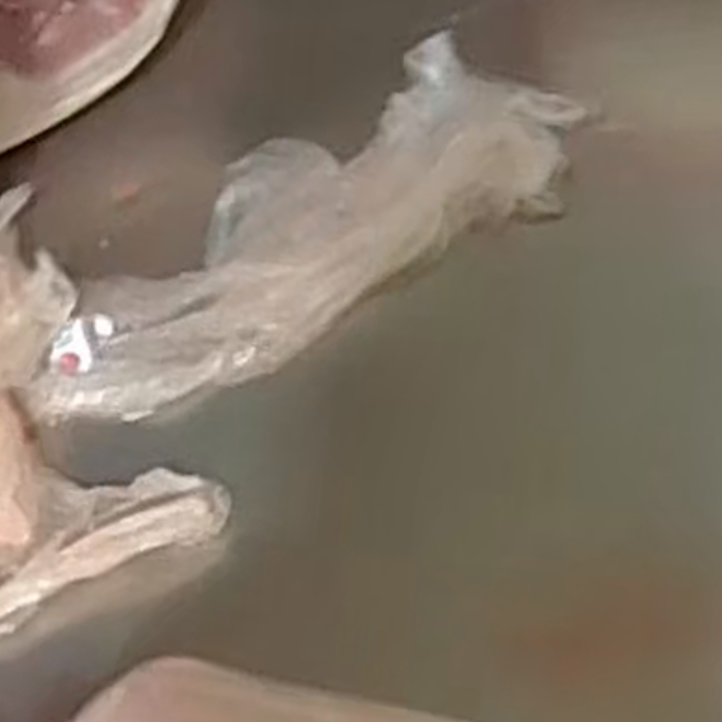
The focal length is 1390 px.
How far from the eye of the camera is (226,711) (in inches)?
17.57

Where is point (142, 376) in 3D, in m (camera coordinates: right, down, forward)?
(-0.124, 0.009, 0.780)

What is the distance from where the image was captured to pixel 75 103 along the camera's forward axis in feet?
2.835

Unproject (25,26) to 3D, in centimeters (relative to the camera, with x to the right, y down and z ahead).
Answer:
(-19.1, -19.0, 77.9)

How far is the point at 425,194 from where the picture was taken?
0.821m

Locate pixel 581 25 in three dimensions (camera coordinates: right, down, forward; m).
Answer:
(0.152, -0.233, 0.962)

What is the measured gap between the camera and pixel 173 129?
3.005 ft

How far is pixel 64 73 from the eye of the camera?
833 mm

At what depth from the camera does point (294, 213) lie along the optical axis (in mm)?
844

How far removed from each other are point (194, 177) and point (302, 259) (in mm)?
122

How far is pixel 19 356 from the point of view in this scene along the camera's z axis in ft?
2.470

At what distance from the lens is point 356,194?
0.839 m

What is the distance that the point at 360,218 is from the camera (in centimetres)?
82.6

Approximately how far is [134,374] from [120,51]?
0.726 feet
